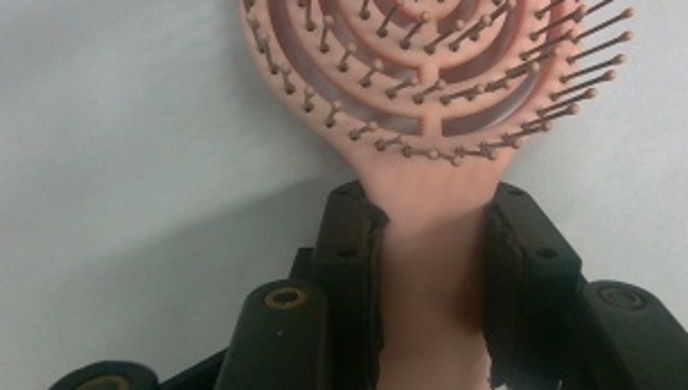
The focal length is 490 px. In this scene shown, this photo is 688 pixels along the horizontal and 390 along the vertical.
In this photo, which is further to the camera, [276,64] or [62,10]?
[62,10]

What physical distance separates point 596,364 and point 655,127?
7.3cm

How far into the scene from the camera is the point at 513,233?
7.6 cm

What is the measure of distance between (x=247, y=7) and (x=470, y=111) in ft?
0.14

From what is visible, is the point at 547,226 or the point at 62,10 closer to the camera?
the point at 547,226

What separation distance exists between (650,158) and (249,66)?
93 millimetres

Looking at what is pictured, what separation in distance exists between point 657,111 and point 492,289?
0.07m

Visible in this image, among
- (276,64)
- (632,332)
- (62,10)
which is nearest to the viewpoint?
(632,332)

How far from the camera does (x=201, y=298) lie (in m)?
0.11

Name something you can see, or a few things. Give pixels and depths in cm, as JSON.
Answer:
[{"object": "pink hairbrush", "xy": [431, 71], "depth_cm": 8.3}]

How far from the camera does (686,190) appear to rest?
109mm

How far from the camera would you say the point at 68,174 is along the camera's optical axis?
0.10 meters

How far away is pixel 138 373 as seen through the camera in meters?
0.06

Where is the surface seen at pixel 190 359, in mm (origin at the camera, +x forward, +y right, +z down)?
(106, -33, 35)

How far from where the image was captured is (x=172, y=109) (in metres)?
0.10

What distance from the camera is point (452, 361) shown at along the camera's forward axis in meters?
0.08

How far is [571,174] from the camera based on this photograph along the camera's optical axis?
10.8cm

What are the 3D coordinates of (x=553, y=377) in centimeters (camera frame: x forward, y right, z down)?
(7.4, 3.3, 2.9)
